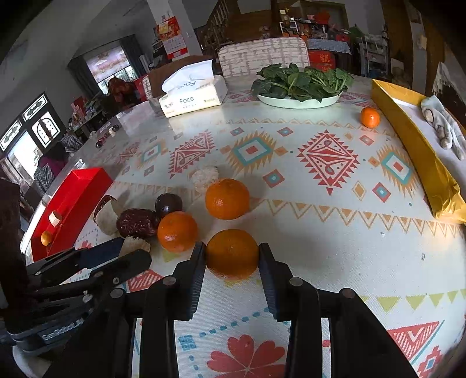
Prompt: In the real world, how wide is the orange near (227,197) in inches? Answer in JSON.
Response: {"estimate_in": 1.4}

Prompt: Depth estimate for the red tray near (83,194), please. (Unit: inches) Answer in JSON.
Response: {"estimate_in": 8.6}

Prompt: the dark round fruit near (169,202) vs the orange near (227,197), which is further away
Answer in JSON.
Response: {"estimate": "dark round fruit"}

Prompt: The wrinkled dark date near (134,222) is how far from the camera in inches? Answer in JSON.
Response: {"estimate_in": 5.8}

